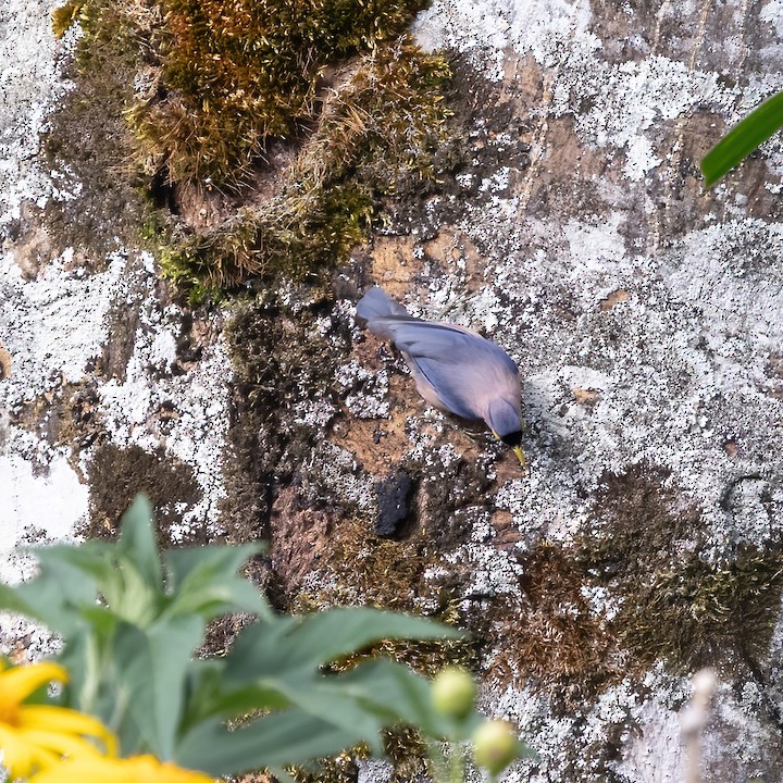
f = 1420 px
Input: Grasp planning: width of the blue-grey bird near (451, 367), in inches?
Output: 2.0 inches
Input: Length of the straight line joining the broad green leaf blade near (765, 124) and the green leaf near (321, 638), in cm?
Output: 36.8 centimetres
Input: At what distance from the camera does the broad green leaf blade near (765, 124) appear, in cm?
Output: 71.2 centimetres
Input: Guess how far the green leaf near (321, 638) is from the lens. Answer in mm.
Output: 496 millimetres
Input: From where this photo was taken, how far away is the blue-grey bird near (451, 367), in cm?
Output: 86.2 centimetres
